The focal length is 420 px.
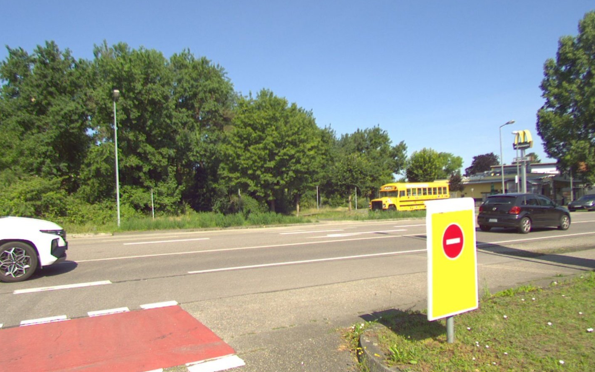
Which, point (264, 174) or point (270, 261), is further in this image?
point (264, 174)

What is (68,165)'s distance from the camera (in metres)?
30.2

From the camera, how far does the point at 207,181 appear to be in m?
40.8

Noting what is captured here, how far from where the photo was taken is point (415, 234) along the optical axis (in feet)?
48.1

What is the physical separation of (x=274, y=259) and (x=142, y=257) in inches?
120

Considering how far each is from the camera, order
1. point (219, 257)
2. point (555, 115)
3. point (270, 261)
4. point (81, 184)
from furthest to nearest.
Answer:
1. point (555, 115)
2. point (81, 184)
3. point (219, 257)
4. point (270, 261)

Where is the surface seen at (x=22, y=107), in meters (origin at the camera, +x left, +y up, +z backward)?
(21.80, 6.08, -31.25)

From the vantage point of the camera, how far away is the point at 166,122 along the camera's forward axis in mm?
31656

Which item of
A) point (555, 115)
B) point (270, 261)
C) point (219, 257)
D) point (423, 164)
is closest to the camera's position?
point (270, 261)

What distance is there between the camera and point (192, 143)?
34.5 m

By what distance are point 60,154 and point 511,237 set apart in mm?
30943

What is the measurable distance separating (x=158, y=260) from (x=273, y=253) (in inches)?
106

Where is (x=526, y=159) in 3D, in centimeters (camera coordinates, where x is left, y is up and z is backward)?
(-2472, 273, -4850)

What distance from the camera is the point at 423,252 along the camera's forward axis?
33.0 feet

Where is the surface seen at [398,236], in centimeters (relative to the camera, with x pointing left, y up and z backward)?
(-318, -159, -1371)

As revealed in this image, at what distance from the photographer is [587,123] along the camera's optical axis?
5895cm

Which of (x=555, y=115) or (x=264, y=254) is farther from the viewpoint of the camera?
(x=555, y=115)

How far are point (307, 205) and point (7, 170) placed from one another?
47.0 m

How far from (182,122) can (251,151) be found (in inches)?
377

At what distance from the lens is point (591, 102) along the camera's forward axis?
55.1 metres

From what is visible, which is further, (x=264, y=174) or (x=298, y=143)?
(x=298, y=143)

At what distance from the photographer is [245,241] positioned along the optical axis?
12636mm

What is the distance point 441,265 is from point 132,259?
6346 mm
